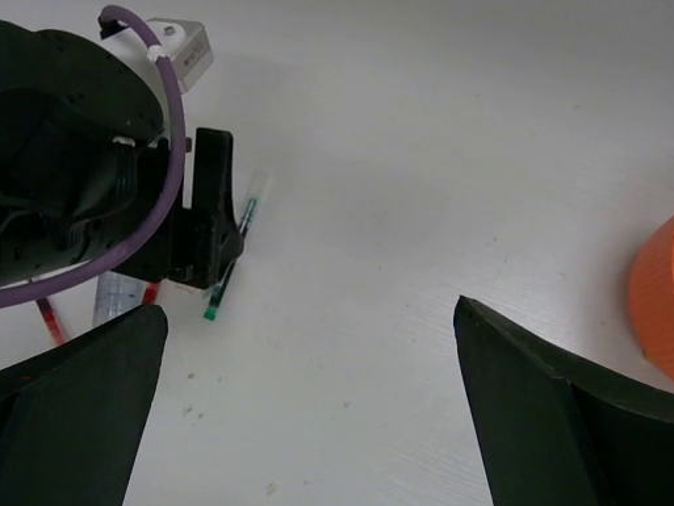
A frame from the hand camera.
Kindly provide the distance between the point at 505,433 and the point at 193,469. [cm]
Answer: 34.9 cm
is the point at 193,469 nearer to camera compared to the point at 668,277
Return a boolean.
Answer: false
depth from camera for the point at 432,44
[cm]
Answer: 49.2 cm
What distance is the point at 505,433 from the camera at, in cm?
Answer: 10.8 cm
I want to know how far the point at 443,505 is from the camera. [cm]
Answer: 36.9 cm
